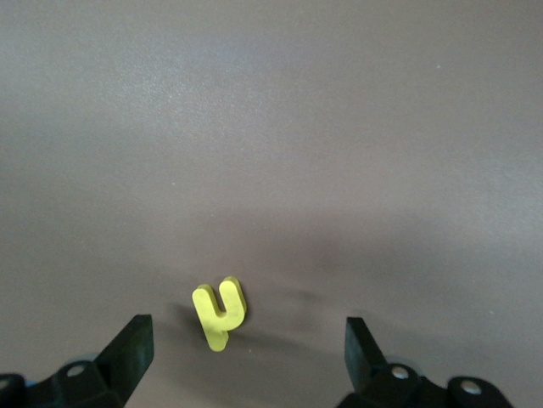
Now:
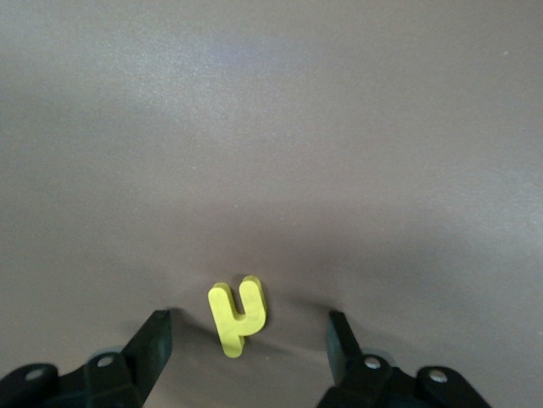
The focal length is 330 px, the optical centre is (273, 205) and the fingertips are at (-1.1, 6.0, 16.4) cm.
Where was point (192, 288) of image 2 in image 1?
[178, 290]
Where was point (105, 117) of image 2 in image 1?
[93, 143]
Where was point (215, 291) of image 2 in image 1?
[198, 292]
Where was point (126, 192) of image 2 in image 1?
[115, 209]
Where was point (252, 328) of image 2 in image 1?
[233, 324]
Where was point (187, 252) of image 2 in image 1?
[172, 259]
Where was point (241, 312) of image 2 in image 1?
[223, 310]
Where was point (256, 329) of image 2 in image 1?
[237, 324]
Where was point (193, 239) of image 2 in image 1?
[176, 246]
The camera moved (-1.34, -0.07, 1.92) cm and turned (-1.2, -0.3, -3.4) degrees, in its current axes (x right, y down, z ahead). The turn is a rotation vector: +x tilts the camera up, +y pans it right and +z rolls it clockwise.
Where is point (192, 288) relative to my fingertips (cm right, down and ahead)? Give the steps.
Match in image 1: (178, 290)
Lens distortion: small
Corrected for the turn = (178, 290) rotated by (1.2, 0.3, 3.4) degrees = (176, 277)
Shift in x = 176 − 192 = -16 px
Pixels from centre = 176 − 273 = -97 px
Depth = (focal length × move right − pixels from centre × move ahead) ÷ shift = (330 × (-1.34) − (-97) × 1.92) ÷ (-16) = (-442.2 − (-186.24)) ÷ (-16) = -255.96 ÷ (-16) = 16.0 cm
Right of the camera = (x − centre x) × depth ÷ focal length = (192 − 273) × 16.0 ÷ 330 = -3.9 cm
Down from the camera = (y − centre y) × depth ÷ focal length = (288 − 205) × 16.0 ÷ 330 = 4.0 cm
Offset = (right, down, depth) − fingertips = (-3.9, 4.0, 16.0) − (-1.1, 6.0, 16.4) = (-2.8, -2.0, -0.4) cm
Between the fingers? no
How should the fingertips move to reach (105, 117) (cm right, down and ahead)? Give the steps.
Match in image 1: (93, 143)
Lens distortion: small
Corrected for the turn = (93, 143) rotated by (1.2, 0.3, 3.4) degrees = (99, 125)
Shift in y = 125 − 117 = 8 px, too small to triangulate
Depth ≈ 14.8 cm
Right of the camera = (x − centre x) × depth ÷ focal length = (105 − 273) × 14.8 ÷ 330 = -7.5 cm
Down from the camera = (y − centre y) × depth ÷ focal length = (117 − 205) × 14.8 ÷ 330 = -3.9 cm
Offset = (right, down, depth) − fingertips = (-7.5, -3.9, 14.8) − (-1.1, 6.0, 16.4) = (-6.4, -9.9, -1.6) cm
Between the fingers? no
